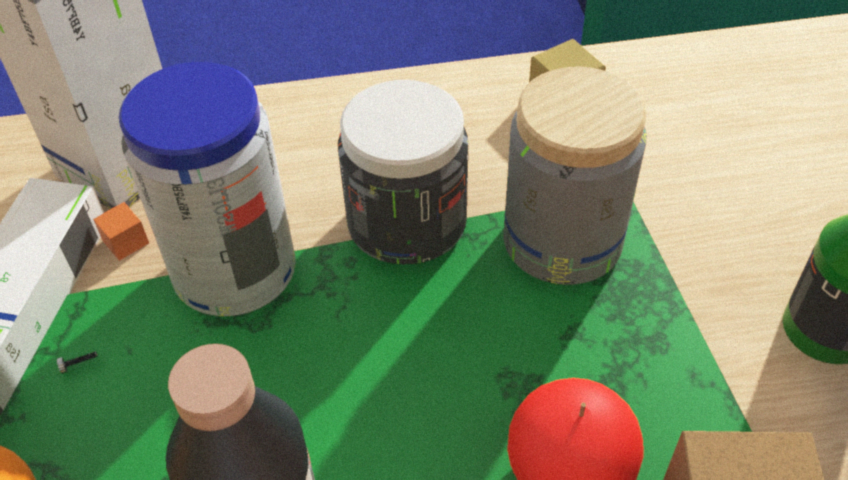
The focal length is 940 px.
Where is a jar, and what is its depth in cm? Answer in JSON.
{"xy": [573, 173], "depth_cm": 52.1}
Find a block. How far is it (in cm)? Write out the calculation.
Location: (121, 231)
Endpoints: (110, 210), (133, 252)
Span in the image = √((133 - 110)² + (252 - 210)²) = 48 px
Physical span ≈ 3.1 cm
Distance = focal length × physical span / span in the image = 940 × 3.1 / 48 = 60.7 cm
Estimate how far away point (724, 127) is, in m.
0.695
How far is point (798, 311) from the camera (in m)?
0.556
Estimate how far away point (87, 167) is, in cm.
62.8
